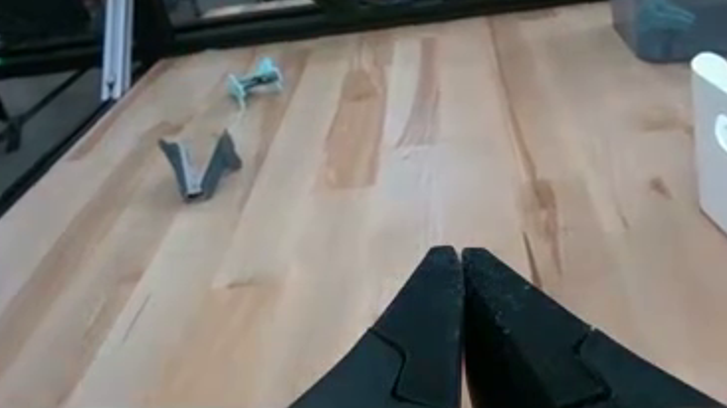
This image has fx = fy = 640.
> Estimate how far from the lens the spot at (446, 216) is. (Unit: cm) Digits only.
38.4
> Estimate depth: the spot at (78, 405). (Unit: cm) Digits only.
30.9
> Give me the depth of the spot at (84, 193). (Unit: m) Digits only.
0.490
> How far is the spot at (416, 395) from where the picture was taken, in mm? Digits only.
62
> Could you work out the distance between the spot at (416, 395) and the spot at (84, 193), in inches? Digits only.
18.8
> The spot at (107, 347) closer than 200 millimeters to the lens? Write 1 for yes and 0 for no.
0
